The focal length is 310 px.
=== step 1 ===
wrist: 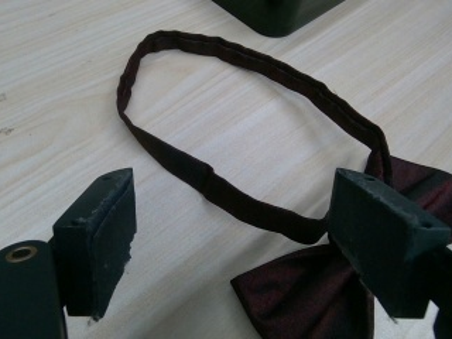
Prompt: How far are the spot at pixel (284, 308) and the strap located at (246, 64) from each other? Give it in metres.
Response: ~0.147 m.

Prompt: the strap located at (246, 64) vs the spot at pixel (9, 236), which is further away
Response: The strap located at (246, 64).

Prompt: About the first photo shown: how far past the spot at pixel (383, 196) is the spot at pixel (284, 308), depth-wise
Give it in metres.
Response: ~0.047 m.

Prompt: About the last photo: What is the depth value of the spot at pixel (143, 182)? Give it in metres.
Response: ~0.156 m.

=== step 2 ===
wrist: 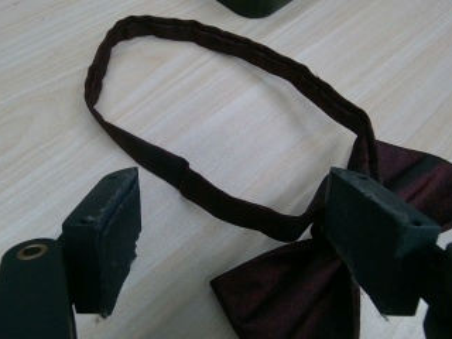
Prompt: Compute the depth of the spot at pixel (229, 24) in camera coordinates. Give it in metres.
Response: ~0.205 m.

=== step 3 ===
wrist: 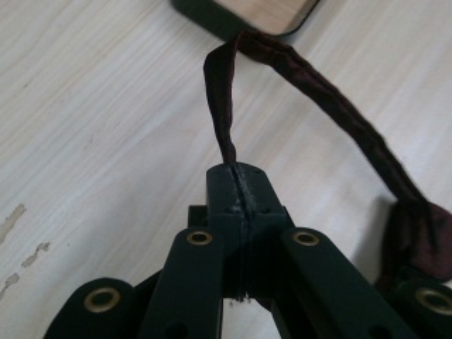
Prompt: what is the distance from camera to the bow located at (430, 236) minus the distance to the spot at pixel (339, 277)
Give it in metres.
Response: ~0.117 m.

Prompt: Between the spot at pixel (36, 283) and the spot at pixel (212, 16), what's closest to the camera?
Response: The spot at pixel (36, 283).

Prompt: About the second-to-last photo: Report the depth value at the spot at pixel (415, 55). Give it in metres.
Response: ~0.207 m.

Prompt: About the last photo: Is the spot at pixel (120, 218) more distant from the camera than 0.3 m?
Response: No.

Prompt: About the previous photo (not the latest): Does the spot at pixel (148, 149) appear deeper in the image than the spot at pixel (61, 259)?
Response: Yes.

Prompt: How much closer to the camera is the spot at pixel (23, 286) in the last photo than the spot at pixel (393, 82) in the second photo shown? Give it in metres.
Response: 0.031 m.

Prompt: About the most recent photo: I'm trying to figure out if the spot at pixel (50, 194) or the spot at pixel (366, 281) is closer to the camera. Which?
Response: The spot at pixel (366, 281).

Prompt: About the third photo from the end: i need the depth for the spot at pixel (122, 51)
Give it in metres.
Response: ~0.201 m.

